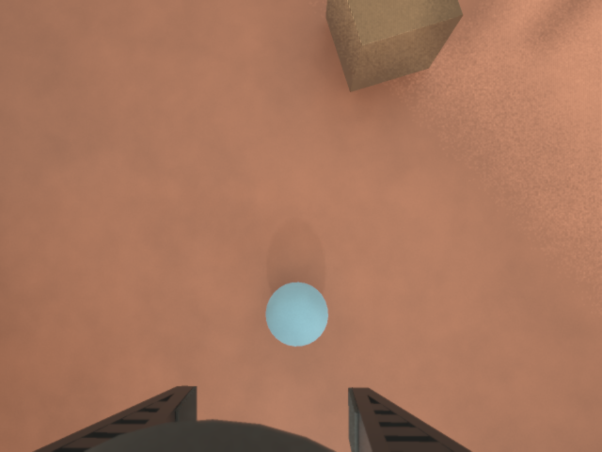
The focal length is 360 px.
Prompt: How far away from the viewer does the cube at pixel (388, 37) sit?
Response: about 20.5 cm

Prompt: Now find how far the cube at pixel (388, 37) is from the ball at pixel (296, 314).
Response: about 16.6 cm

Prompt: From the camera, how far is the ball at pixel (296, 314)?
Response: about 21.4 cm

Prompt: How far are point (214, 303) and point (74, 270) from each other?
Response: about 10.3 cm

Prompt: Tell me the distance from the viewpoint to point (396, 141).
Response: about 26.1 cm

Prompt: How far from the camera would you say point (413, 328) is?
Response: about 25.1 cm

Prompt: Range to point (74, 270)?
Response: about 25.8 cm

